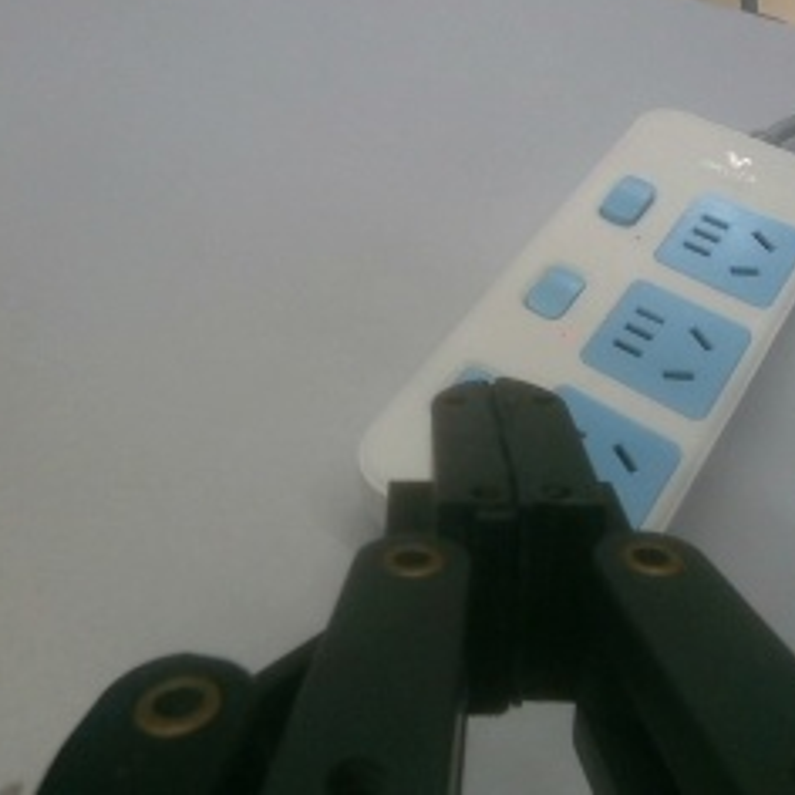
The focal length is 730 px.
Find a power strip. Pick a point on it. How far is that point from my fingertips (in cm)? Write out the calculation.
Where the fingertips would meet: pixel (484, 447), depth ≈ 11.2 cm
Power strip: pixel (634, 311), depth ≈ 19.2 cm
Ahead = object depth − fingertip depth = 19.2 − 11.2 = 8.0 cm
Right of the fingertips ≈ 4.6 cm
Down from the fingertips ≈ -3.0 cm
Straight-line distance = √(ahead² + right² + down²) = √(8.0² + 4.6² + (-3.0)²) = 9.7 cm
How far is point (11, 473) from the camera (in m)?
0.20
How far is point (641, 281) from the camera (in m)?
0.20
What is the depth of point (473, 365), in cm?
18.5
